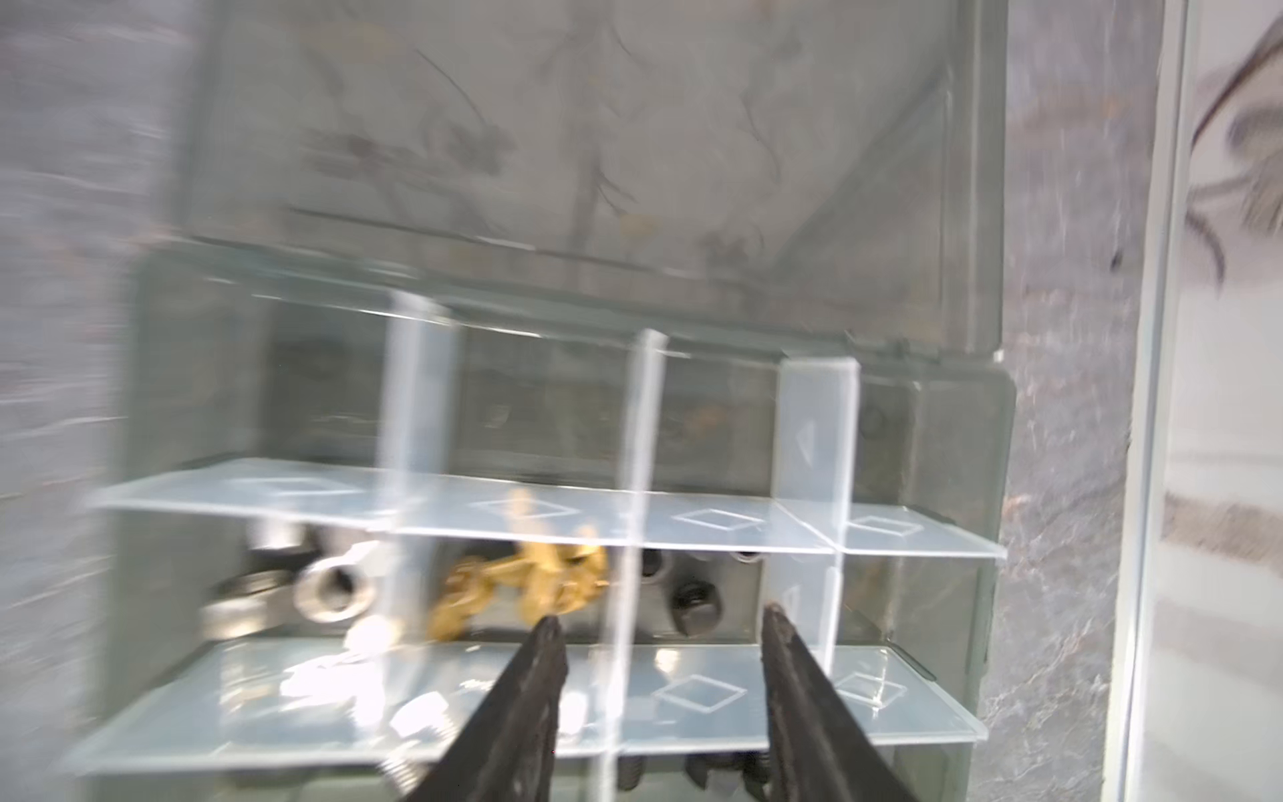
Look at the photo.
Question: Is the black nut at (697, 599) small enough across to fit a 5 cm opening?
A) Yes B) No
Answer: A

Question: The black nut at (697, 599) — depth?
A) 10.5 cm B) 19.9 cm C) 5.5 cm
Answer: B

